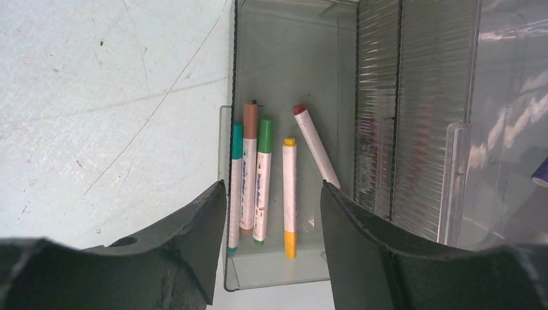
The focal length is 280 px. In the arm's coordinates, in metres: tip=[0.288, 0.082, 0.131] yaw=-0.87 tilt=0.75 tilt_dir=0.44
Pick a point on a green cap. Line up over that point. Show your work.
Green cap: pixel (265, 130)
Going straight down, the gripper lands at: (246, 154)
Error right in the picture ≈ 0.017 m
Error up in the picture ≈ 0.021 m
Picture right, in the arm's axes = (cos(yaw), sin(yaw)) = (cos(-0.87), sin(-0.87)) = (0.645, -0.764)
Picture up, in the arm's axes = (-sin(yaw), cos(yaw)) = (0.764, 0.645)
Move = error right × picture right + error up × picture up = 0.017 × (0.645, -0.764) + 0.021 × (0.764, 0.645) = (0.027, 0.001) m
Target = tip + move = (0.288, 0.082) + (0.027, 0.001) = (0.315, 0.083) m
Length of the move = √(0.027² + 0.001²) = 0.027 m
Lined up before the move (within 0.02 m)? 0.027 ≥ 0.02, so no
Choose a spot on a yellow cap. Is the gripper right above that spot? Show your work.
Yellow cap: pixel (290, 236)
Going straight down, the gripper lands at: (246, 154)
Error right in the picture ≈ 0.045 m
Error up in the picture ≈ -0.089 m
Picture right, in the arm's axes = (cos(yaw), sin(yaw)) = (cos(-0.87), sin(-0.87)) = (0.645, -0.764)
Picture up, in the arm's axes = (-sin(yaw), cos(yaw)) = (0.764, 0.645)
Move = error right × picture right + error up × picture up = 0.045 × (0.645, -0.764) + (-0.089) × (0.764, 0.645) = (-0.039, -0.092) m
Target = tip + move = (0.288, 0.082) + (-0.039, -0.092) = (0.249, -0.010) m
Length of the move = √((-0.039)² + (-0.092)²) = 0.100 m
Lined up (within 0.02 m)? 0.100 ≥ 0.02, so no
